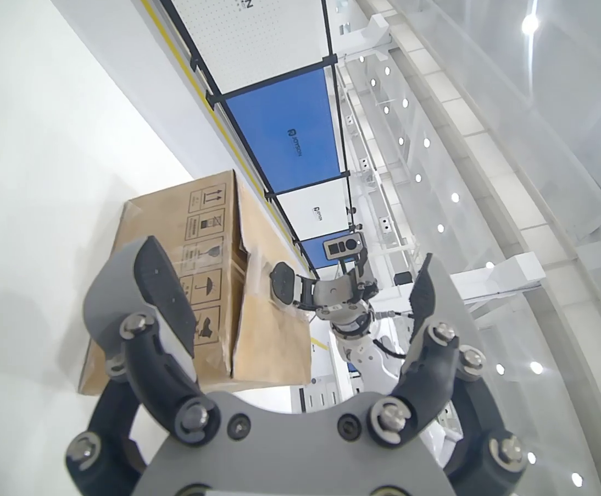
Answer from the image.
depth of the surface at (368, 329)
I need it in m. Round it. 0.39
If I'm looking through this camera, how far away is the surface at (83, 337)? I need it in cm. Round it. 25
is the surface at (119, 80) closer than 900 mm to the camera No
